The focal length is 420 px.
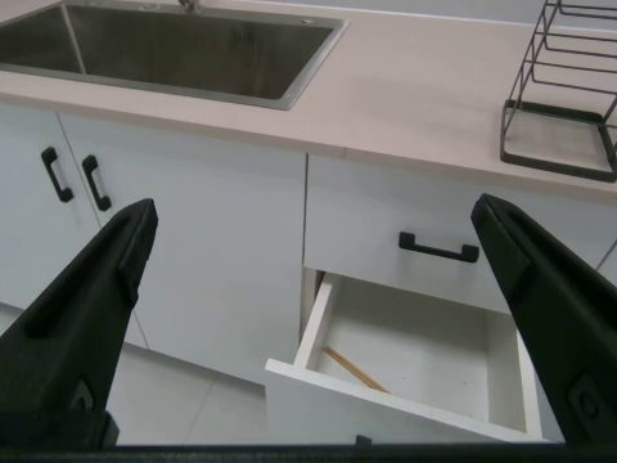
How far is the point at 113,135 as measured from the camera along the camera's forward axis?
0.60m

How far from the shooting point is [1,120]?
0.65m

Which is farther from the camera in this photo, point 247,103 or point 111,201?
point 111,201

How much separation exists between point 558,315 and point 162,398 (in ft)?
3.55

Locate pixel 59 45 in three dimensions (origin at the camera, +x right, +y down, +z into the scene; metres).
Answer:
(-0.579, -0.432, 0.955)

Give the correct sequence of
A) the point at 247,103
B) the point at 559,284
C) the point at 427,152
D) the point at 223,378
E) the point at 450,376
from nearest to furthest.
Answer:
the point at 559,284 → the point at 427,152 → the point at 247,103 → the point at 450,376 → the point at 223,378

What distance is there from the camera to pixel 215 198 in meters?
0.63

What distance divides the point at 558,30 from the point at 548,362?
1.03 metres

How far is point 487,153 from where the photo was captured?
0.51 meters

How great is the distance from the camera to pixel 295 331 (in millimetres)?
795

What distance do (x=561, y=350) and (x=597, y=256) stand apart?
536 mm

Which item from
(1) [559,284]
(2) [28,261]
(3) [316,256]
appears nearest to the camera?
(1) [559,284]

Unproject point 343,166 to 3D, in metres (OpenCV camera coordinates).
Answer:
(0.043, -0.082, 0.542)

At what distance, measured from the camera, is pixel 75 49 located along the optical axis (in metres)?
0.99

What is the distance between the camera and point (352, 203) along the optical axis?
0.58 metres

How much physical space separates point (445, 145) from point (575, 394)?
1.525 feet

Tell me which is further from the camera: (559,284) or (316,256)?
(316,256)

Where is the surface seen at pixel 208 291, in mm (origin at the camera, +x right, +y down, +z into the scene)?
(-190, 113, 787)

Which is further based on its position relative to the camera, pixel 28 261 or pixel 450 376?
pixel 28 261

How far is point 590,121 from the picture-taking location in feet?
1.87

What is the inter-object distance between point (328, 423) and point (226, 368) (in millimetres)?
424

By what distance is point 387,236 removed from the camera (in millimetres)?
599

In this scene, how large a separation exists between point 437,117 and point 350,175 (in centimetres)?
14.7
